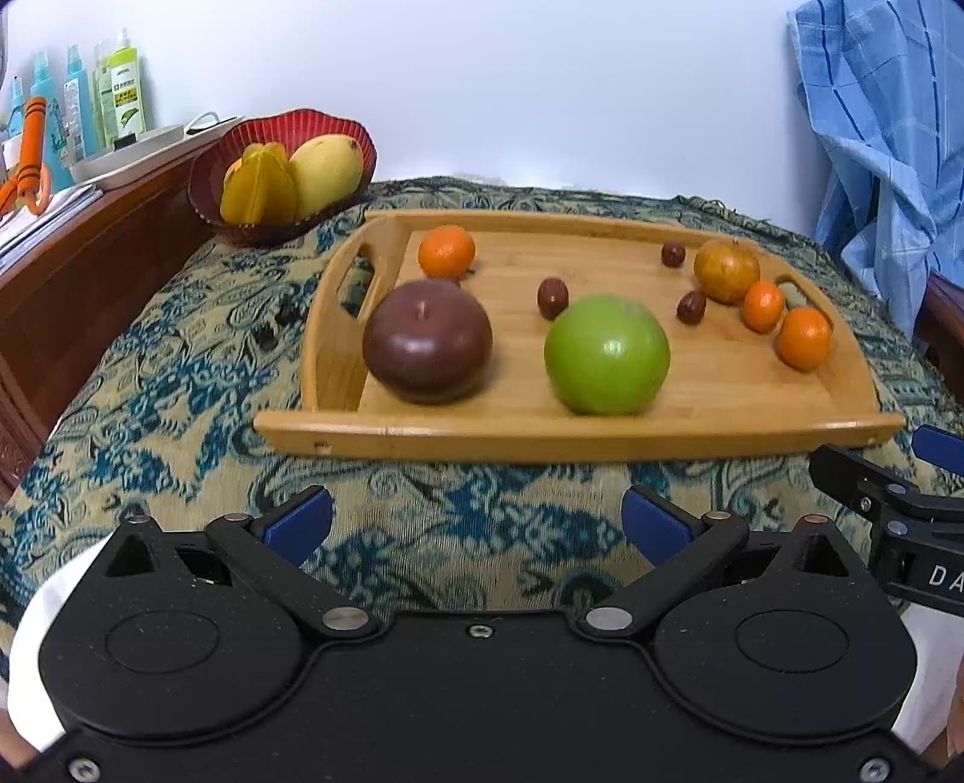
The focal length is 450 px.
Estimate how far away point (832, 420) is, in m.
0.20
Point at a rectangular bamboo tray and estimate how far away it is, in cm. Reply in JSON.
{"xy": [572, 429], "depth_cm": 19.2}
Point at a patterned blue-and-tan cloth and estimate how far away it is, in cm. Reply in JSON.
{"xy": [180, 386], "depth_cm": 24.8}
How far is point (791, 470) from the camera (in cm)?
20.7
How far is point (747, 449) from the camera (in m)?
0.20
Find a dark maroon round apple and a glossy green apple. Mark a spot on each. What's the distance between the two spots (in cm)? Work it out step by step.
Dark maroon round apple: at (426, 341), depth ≈ 20.4 cm
Glossy green apple: at (606, 353), depth ≈ 18.8 cm
Gap across the image ≈ 7.9 cm
Depth gap = 20.4 − 18.8 = 1.6 cm
Total distance = √(gap across the image² + depth gap²) = √(7.9² + 1.6²) = 8.1 cm
